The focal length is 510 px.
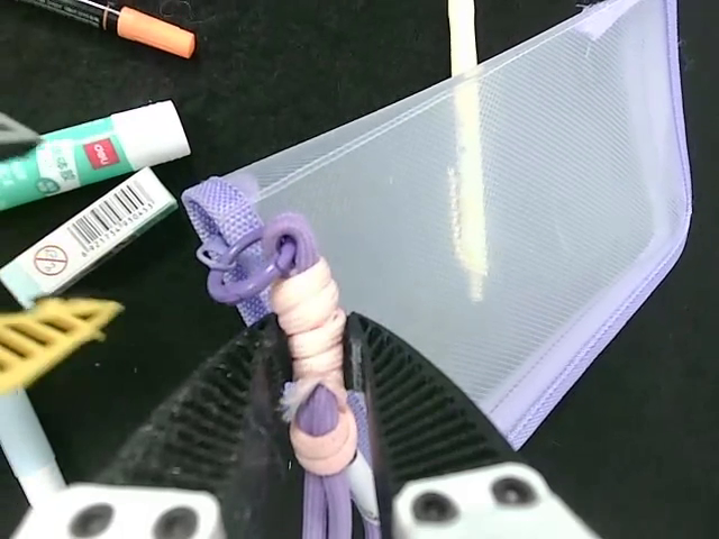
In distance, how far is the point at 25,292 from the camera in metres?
0.16

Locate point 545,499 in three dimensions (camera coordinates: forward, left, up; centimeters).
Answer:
(7.6, -2.9, -3.5)

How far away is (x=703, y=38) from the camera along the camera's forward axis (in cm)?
26.3

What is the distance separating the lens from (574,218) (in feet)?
0.79

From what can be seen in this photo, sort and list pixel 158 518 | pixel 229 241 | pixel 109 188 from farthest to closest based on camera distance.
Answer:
pixel 109 188 → pixel 229 241 → pixel 158 518

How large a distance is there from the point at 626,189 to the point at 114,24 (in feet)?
0.78

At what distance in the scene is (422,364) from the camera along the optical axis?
105mm

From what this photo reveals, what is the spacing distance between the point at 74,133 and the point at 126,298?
0.193 feet

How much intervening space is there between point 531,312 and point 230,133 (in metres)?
0.15

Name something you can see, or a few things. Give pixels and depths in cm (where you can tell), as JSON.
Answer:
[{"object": "braided pink-and-purple pull cord", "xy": [307, 320]}, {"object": "green-and-white glue stick", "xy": [89, 157], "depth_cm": 17.1}, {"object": "pale stick", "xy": [461, 46], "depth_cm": 22.7}]

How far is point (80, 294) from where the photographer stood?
0.18m

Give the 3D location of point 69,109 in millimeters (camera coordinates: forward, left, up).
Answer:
(188, 104, 57)

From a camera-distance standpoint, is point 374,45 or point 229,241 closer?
point 229,241

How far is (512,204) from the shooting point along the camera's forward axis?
0.23 m

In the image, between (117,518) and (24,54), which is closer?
(117,518)

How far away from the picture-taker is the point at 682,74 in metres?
0.26

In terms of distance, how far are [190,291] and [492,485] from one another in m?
0.14

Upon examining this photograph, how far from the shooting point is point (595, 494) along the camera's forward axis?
22.8 cm
